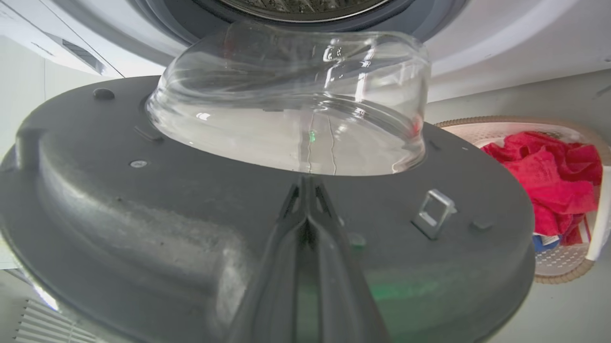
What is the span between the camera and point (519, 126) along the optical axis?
372mm

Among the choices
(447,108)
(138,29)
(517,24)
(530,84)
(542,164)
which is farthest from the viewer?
(447,108)

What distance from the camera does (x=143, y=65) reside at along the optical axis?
37.0 centimetres

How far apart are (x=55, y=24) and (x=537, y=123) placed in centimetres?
63.8

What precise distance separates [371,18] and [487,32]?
15.9 centimetres

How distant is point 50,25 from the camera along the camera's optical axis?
0.841ft

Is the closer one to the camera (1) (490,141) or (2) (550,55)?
(2) (550,55)

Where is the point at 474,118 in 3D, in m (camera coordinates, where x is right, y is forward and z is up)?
(0.302, 0.410, 0.093)

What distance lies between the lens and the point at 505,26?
0.822ft

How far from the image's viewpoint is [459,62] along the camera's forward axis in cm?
34.2

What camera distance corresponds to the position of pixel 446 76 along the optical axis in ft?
1.296

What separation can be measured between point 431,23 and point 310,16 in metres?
0.220

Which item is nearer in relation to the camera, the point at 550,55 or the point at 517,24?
the point at 517,24

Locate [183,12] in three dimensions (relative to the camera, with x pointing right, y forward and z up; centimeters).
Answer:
(-14.7, 28.7, 19.7)

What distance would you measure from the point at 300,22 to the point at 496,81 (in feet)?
1.187

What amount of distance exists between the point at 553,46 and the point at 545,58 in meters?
0.045

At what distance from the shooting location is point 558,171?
1.077 feet

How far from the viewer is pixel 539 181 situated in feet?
1.129

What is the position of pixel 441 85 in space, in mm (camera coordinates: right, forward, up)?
(261, 442, 163)

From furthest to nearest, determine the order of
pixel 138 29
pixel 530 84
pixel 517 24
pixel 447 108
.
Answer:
pixel 447 108, pixel 530 84, pixel 138 29, pixel 517 24

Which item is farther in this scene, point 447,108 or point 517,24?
point 447,108

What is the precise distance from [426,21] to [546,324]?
0.585m

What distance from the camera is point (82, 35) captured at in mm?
283
